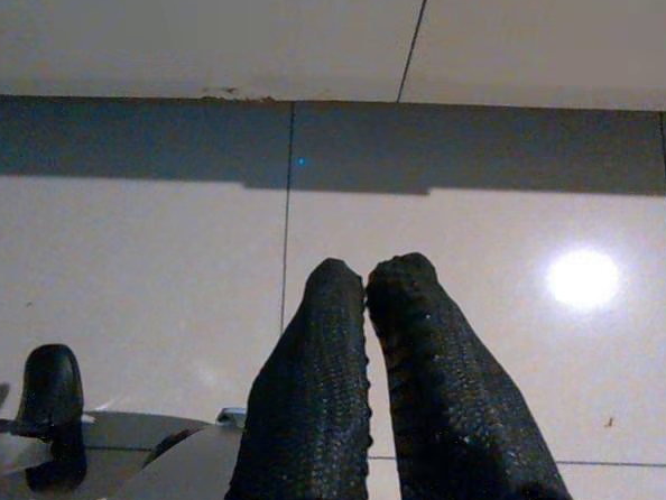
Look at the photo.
In this photo, does the floor tiles at (x=150, y=257) lie less than 16 inches from the point the shot was taken from? Answer yes or no. no
Which lies at a shorter distance from the camera: pixel (x=493, y=20) or pixel (x=88, y=292)? pixel (x=493, y=20)
Tell me how far into the scene pixel (x=175, y=207) sits, measured from the camera. [inches] Leave out the unit. 26.1
Where along the depth axis is pixel (x=665, y=395), counting from the camera in inches? Leave out the unit. 24.2
Pixel (x=88, y=292) and the floor tiles at (x=150, y=257): distance in inches? Leave out the unit. 3.9
Is pixel (x=597, y=480) less than 50 inches from the camera? Answer yes or no. yes
distance from pixel (x=71, y=329) to pixel (x=662, y=381) in inches? Leave out the unit. 32.4
